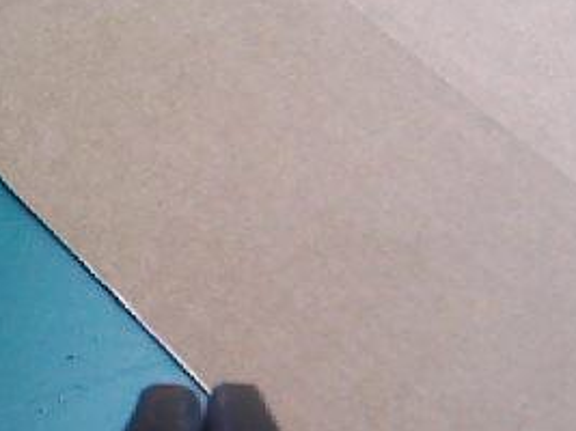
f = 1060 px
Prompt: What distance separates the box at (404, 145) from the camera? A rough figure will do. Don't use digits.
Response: Three hundred three millimetres

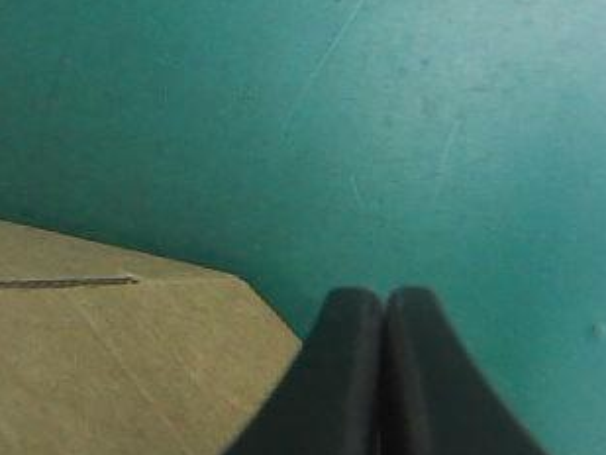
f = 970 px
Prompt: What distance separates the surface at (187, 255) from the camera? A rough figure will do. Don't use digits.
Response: Two hundred ninety-eight millimetres

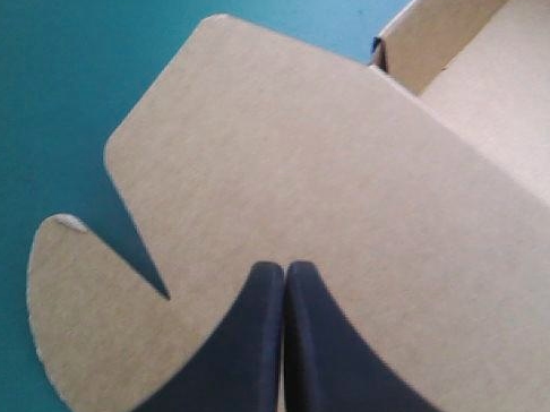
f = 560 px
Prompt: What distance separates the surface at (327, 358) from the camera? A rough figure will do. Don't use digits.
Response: Eighty-four millimetres

